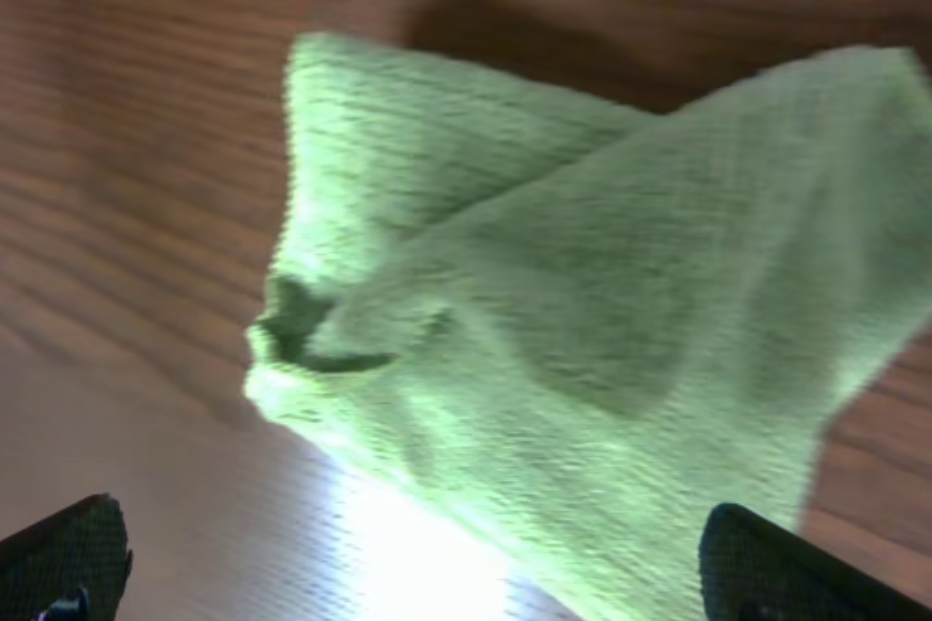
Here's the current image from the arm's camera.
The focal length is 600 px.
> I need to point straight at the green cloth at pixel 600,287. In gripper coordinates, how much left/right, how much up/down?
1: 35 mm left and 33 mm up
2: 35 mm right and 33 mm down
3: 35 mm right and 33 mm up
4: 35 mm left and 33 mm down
3
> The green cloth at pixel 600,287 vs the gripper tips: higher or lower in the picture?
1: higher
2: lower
1
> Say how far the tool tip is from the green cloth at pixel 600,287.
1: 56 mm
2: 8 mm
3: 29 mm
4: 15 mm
1
